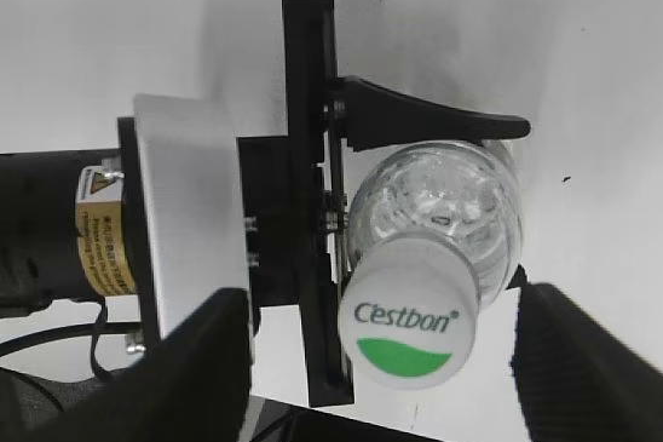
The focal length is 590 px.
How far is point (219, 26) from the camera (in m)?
0.312
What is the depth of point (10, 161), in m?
0.211
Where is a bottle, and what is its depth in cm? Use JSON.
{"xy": [457, 252], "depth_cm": 14.7}
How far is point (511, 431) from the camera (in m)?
0.339
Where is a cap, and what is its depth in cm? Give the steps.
Position in the image: (409, 303)
Endpoints: (408, 236), (408, 388)
Size in pixels = 388 - 236 = 152 px
Actual size ≈ 3.5 cm
Depth = focal length * actual size / size in pixels = 590 * 3.5 / 152 = 13.6 cm
